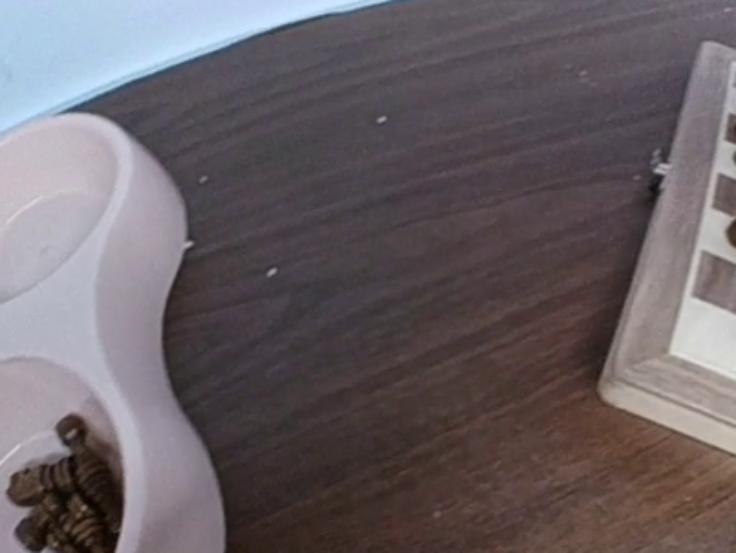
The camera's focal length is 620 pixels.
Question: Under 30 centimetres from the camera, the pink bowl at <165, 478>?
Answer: yes

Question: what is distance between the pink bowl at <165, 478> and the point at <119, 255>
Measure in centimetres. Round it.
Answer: Somewhere around 11 centimetres.

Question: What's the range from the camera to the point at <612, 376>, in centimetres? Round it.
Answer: Estimated at 24 centimetres.

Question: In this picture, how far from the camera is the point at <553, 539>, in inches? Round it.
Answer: 9 inches.

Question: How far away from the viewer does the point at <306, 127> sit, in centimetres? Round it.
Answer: The point at <306, 127> sits about 37 centimetres away.

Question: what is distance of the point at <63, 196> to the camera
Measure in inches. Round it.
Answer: Around 13 inches.

